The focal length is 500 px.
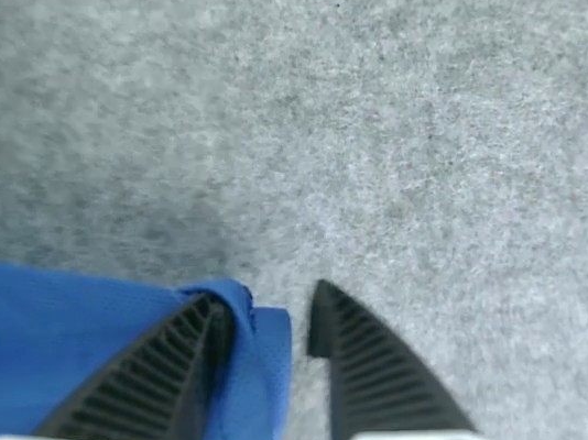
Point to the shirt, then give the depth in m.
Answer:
(53,321), 0.121 m

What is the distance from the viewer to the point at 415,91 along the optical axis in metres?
0.161

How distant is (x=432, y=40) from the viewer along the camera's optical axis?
0.527ft

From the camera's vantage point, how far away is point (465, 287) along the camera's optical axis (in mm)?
159

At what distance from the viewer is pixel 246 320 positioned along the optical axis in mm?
119

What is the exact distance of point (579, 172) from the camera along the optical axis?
160 millimetres

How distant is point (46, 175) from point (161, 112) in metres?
0.042

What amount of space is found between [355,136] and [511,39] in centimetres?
6.0

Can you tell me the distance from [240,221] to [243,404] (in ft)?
0.192

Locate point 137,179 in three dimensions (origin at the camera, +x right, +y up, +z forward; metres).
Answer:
(-0.050, 0.013, 0.159)

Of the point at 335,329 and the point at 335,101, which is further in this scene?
the point at 335,101

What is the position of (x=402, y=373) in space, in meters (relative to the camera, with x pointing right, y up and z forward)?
(0.020, -0.028, 0.093)

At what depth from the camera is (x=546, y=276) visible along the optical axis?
160 mm

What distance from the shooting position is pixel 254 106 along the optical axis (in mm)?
160

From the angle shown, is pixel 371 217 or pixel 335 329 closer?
pixel 335 329

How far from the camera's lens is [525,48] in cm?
16.1

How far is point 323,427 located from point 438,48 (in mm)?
125
